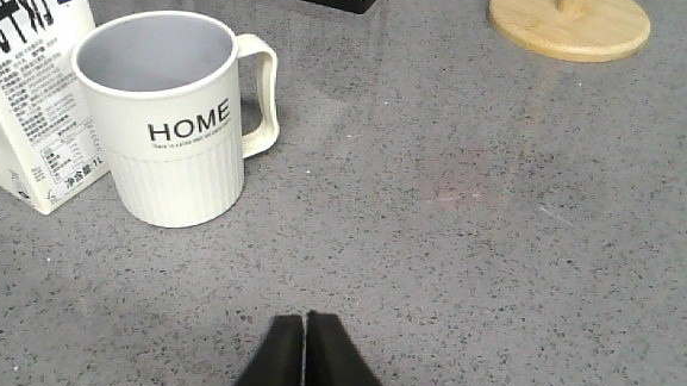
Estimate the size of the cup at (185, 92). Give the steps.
Actual span ≈ 11.7 cm
Endpoints: (156, 12), (227, 208)
Apparent span = √((227 - 156)² + (208 - 12)²) = 208 px
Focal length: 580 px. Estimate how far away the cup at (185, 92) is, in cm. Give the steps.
Distance = focal length × actual span / apparent span = 580 × 11.7 / 208 = 32.6 cm
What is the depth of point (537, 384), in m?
0.279
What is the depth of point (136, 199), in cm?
33.2
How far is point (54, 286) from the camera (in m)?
0.314
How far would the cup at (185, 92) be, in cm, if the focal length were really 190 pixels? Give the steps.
Distance = focal length × actual span / apparent span = 190 × 11.7 / 208 = 10.7 cm
